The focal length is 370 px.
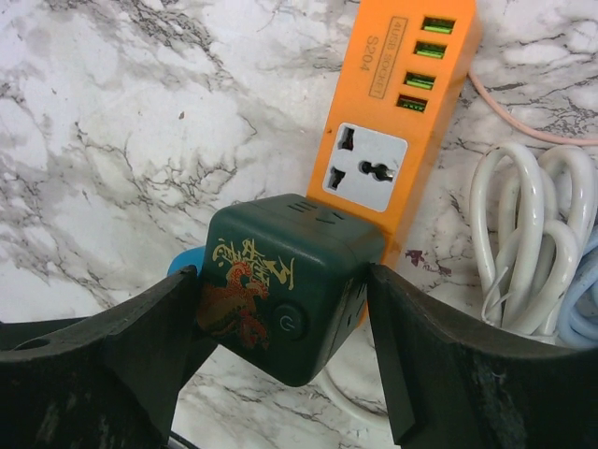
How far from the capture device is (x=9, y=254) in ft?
1.131

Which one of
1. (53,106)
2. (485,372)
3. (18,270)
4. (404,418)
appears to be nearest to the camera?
(485,372)

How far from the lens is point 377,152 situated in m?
0.162

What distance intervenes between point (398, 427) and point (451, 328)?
5.0cm

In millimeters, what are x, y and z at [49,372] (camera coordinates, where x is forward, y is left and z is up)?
(60, 42, -24)

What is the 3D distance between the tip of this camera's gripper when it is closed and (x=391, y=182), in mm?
61

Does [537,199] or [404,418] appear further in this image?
[537,199]

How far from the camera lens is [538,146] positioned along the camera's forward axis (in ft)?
0.555

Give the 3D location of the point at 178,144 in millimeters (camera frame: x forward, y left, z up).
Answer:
(247, 83, 56)

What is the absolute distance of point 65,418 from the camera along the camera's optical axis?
0.065m

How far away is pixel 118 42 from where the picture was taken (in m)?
0.252

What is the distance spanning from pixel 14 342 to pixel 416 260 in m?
0.181

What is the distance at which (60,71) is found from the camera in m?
0.278

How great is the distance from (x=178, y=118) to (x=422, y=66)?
162 millimetres

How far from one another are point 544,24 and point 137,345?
0.667 feet

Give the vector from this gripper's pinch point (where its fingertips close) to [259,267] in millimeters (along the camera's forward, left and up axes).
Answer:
(-21, 9, 5)

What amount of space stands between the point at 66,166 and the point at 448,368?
1.049ft

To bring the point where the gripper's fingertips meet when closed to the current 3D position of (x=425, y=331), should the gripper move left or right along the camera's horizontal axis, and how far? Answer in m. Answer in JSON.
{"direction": "right", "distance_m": 0.035}

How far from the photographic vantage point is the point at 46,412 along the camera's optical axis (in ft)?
0.198

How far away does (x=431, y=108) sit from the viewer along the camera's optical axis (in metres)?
0.150

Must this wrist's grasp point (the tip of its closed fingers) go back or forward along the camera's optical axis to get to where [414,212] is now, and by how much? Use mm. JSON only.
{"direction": "forward", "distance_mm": 36}

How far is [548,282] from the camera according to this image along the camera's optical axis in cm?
14.1

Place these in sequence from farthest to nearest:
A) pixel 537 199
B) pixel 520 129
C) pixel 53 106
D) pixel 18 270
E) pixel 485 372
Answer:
pixel 18 270 > pixel 53 106 > pixel 520 129 > pixel 537 199 > pixel 485 372

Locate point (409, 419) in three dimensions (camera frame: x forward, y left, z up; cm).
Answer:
(10.1, -3.0, -5.4)

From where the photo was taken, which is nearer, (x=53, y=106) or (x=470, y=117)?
(x=470, y=117)

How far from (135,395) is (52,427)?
1.12 inches

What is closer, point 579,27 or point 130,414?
point 130,414
